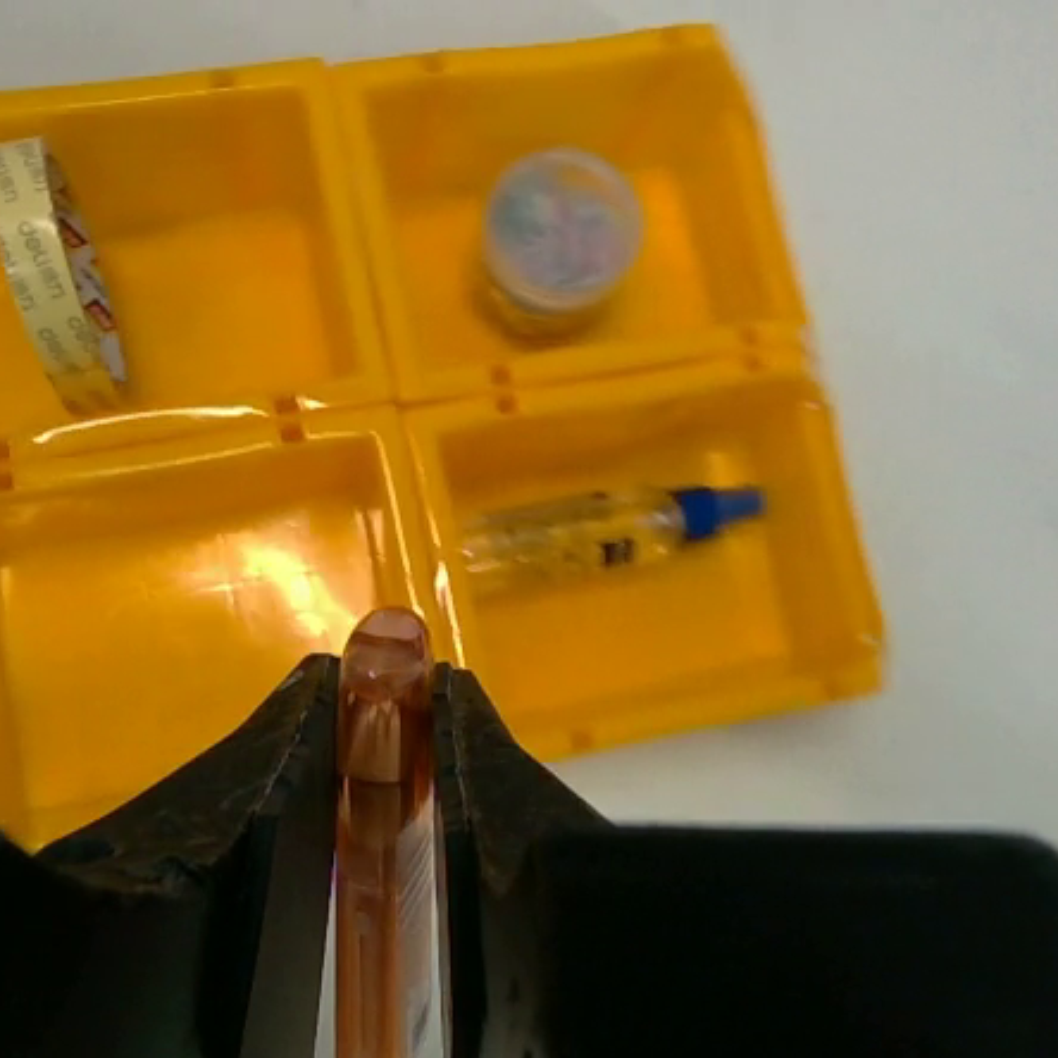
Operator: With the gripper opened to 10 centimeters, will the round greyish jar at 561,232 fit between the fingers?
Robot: Yes.
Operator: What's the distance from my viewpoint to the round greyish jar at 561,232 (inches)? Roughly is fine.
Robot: Close to 14 inches.
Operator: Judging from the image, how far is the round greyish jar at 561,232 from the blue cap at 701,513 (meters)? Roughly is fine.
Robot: I'd say 0.12 meters.
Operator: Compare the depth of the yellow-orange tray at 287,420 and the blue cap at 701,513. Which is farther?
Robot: Probably the blue cap.
